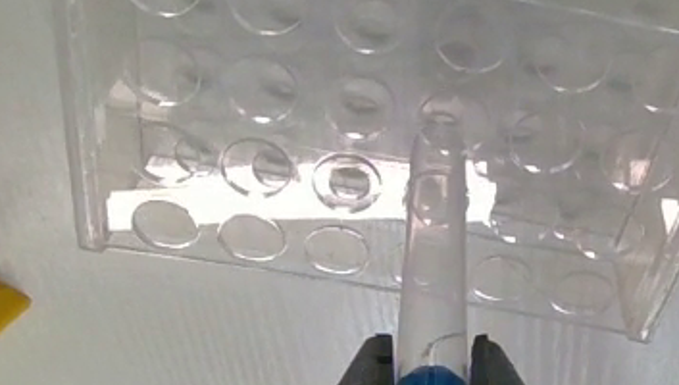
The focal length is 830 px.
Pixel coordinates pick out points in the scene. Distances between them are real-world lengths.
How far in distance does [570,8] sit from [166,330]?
15.3cm

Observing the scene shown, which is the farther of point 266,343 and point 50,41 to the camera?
point 266,343

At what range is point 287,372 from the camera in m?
0.26

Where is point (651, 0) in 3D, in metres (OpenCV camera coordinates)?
(0.068, -0.042, 0.177)

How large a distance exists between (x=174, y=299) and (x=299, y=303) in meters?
0.04

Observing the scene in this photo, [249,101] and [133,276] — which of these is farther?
[133,276]

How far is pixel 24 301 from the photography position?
0.836 ft

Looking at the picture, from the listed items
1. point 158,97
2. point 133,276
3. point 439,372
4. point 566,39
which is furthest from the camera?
point 133,276

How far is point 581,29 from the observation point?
18.3 cm

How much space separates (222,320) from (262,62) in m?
0.09

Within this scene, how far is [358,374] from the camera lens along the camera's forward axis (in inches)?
4.70

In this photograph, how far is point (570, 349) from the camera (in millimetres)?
244

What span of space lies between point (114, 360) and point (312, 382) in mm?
63

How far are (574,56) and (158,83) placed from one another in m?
0.10

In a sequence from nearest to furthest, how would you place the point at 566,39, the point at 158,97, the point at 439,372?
the point at 439,372
the point at 566,39
the point at 158,97

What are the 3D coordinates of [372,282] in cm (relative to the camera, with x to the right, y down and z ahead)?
(1.0, 2.5, 23.3)

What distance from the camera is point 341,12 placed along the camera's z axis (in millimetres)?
189

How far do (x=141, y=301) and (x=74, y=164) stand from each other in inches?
1.92

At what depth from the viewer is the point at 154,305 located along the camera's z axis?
0.25 meters

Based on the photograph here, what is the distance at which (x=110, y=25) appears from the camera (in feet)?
0.65

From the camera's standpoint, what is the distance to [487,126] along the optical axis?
20.0 centimetres

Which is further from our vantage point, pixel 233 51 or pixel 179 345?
pixel 179 345

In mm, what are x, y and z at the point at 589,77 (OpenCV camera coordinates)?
(58, -27, 190)
